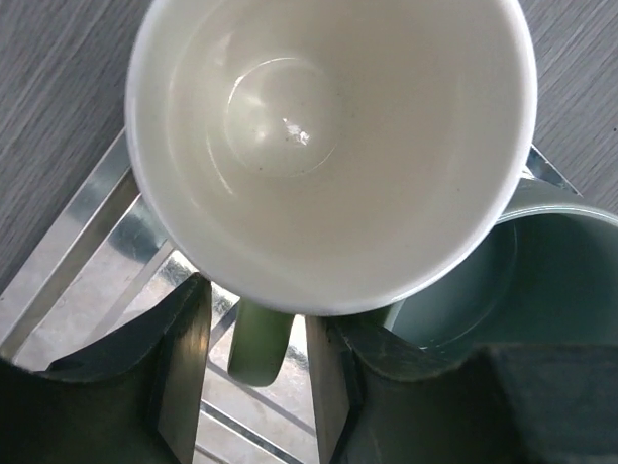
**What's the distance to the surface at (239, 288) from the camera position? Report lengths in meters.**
Close to 0.092 m.

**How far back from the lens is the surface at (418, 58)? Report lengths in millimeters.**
Depth: 101 mm.

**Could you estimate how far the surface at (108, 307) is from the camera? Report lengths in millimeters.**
194 mm or so.

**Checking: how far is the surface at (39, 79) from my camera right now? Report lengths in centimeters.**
Around 16.2 cm.

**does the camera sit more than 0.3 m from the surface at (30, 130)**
No

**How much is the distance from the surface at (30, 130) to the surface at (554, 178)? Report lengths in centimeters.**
About 23.2 cm.

